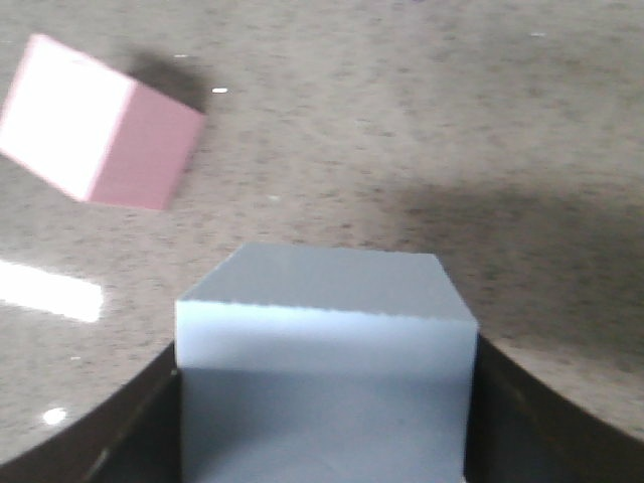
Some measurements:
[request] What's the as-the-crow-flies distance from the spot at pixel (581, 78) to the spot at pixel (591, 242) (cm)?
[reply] 7.1 centimetres
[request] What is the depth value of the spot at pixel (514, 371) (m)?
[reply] 0.089 metres
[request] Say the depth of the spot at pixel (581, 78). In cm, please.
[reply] 21.9 centimetres
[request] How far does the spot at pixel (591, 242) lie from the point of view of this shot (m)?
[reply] 0.215 metres
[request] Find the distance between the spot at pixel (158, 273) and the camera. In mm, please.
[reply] 281 millimetres
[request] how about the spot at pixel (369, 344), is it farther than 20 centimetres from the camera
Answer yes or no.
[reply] no
